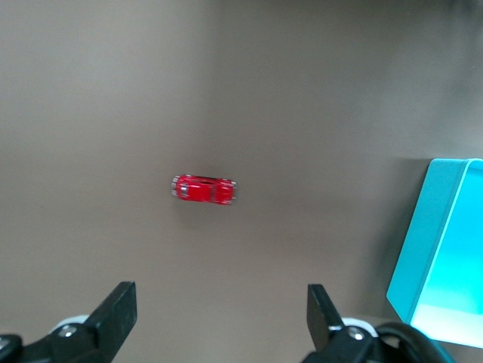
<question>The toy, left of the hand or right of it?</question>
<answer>left</answer>
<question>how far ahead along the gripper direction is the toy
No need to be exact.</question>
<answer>35 centimeters</answer>
